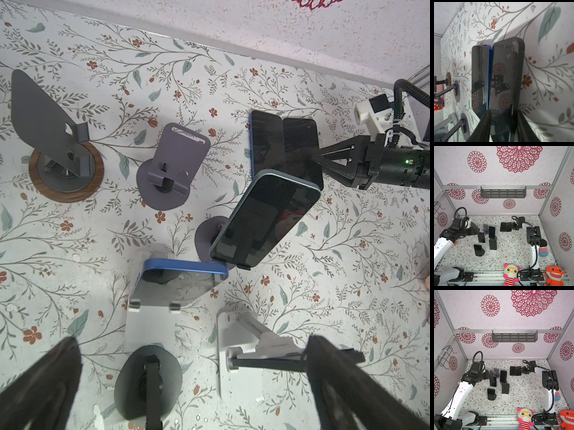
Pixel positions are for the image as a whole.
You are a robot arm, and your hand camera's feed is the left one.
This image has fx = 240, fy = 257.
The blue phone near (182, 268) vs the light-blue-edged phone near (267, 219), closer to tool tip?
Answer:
the blue phone
